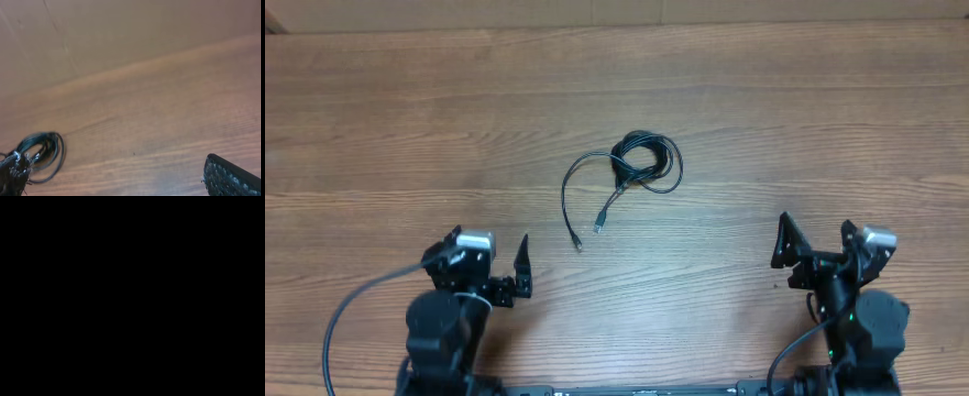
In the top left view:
For this image, is the camera closer to pixel 135,25 or not, when compared with pixel 182,119?
No
If I'm looking through this camera, how far away is pixel 260,71 (cm)? A rough figure will do. Number only.
44
camera to the coil located at 43,147 distance pls
(Unit: cm) A rough figure will do. Number only.
38
what is the distance from camera to pixel 189,56 minus the distance to pixel 226,142
(Unit: cm) A rough figure will do. Number only.
26
Depth-wise, which is further back, pixel 86,133 or pixel 246,122?
pixel 86,133
